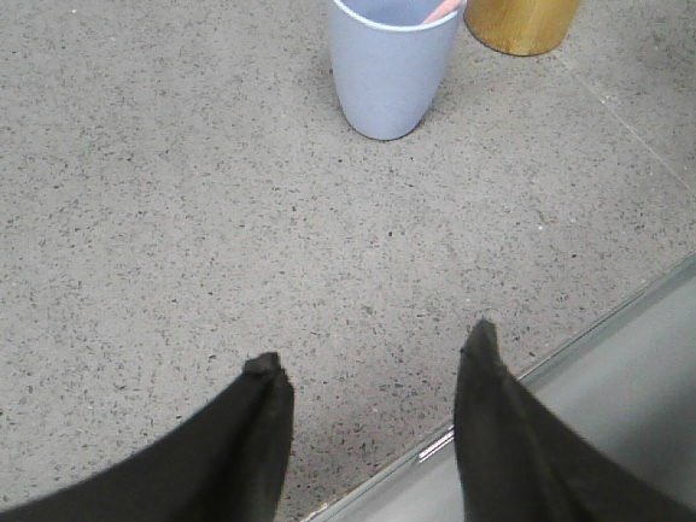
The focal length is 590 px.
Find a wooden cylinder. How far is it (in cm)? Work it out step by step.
Pixel: (515, 27)
Edge pixels: (468, 27), (568, 27)
Span in the image = 568 - 468 = 100 px
Real span ~ 7.2 cm
Depth = focal length * real span / span in the image = 590 * 7.2 / 100 = 42.5 cm
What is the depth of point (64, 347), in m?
0.320
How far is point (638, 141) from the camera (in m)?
0.416
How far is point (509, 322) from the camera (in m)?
0.347
